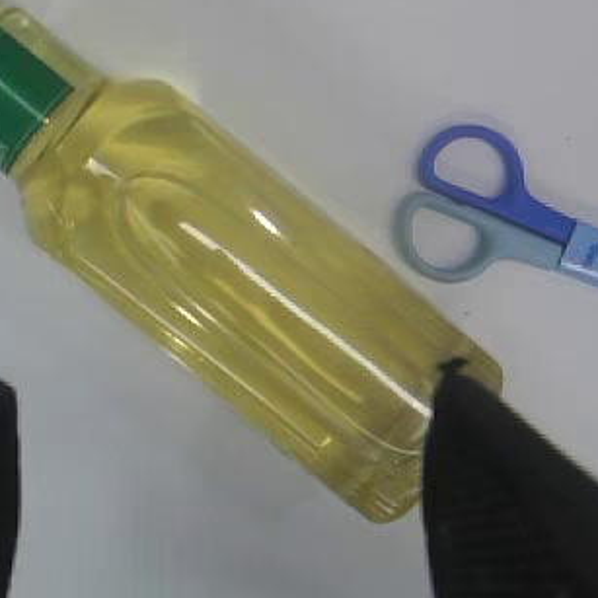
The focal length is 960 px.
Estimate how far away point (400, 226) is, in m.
0.318
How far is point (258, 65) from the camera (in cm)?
31.5
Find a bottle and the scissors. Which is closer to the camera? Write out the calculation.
Bottle: pixel (145, 195), depth ≈ 25.5 cm
Scissors: pixel (517, 226), depth ≈ 31.6 cm
Depths: 25.5 < 31.6
Closer: bottle
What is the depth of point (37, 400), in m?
0.315
